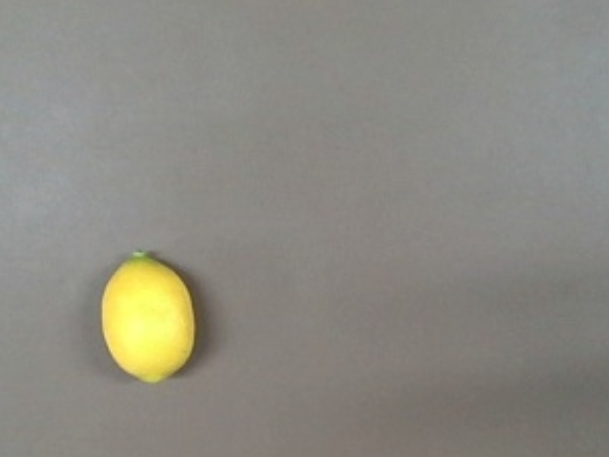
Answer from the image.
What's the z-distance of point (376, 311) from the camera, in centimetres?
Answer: 58.3 cm
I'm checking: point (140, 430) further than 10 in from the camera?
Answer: yes
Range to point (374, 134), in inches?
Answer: 22.8 in
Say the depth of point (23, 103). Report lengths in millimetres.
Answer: 561 mm
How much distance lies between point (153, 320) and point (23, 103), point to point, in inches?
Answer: 7.0 in
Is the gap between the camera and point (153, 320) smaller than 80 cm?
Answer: yes
